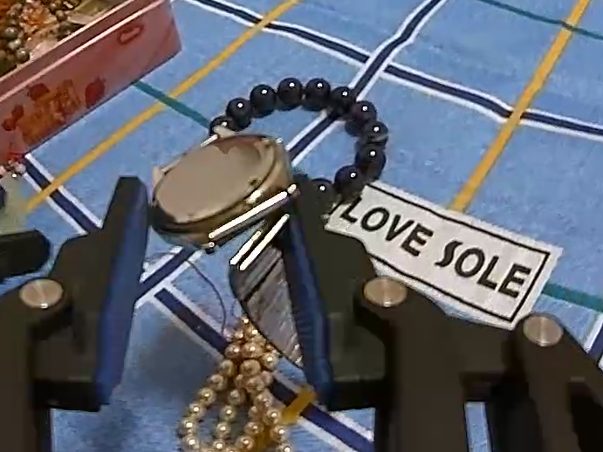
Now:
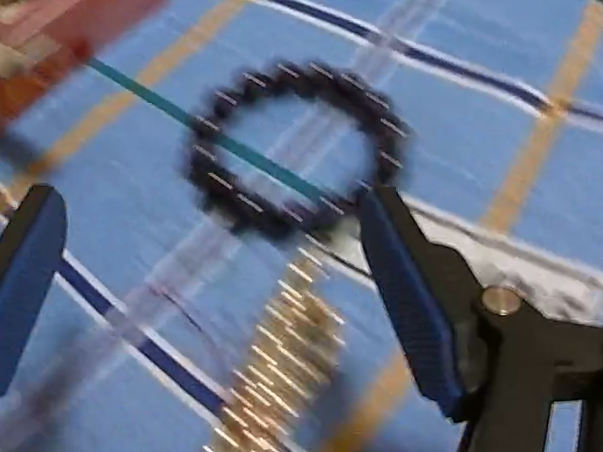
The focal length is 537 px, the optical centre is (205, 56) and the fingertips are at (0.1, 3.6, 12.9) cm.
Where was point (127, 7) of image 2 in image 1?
[138, 52]
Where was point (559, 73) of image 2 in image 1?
[524, 87]
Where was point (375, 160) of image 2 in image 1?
[358, 155]
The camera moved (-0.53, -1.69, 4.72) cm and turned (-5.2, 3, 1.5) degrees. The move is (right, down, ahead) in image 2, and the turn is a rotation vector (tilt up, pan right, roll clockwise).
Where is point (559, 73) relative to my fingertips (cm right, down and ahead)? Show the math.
Same point in image 1: (524, 87)
Lens distortion: too large to triangulate
Depth ≈ 18.7 cm
Right of the camera ≈ 14.7 cm
Down from the camera ≈ 0.7 cm
From the fingertips = (right, down, depth) - fingertips = (14.7, 0.7, 18.7) - (0.1, 3.6, 12.9) = (14.6, -2.9, 5.8) cm
Between the fingers? no
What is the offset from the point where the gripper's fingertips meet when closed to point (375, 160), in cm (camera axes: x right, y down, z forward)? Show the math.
Same point in image 1: (358, 155)
Lens distortion: small
With the camera's turn undone = (358, 155) rotated by (5.2, -3, -1.5) degrees = (328, 101)
Shift in y = 101 - 160 = -59 px
Pixels from centre = 101 - 56 = 45 px
Depth = (focal length · move down - pixels from centre · move ahead) / shift = (537 · (-1.69) - 45 · 4.72) / (-59) = (-907.53 - 212.4) / (-59) = -1119.93 / (-59) = 19.0 cm
Right of the camera ≈ 6.3 cm
Down from the camera ≈ 3.9 cm
From the fingertips = (right, down, depth) - fingertips = (6.3, 3.9, 19.0) - (0.1, 3.6, 12.9) = (6.2, 0.3, 6.1) cm
Between the fingers? no
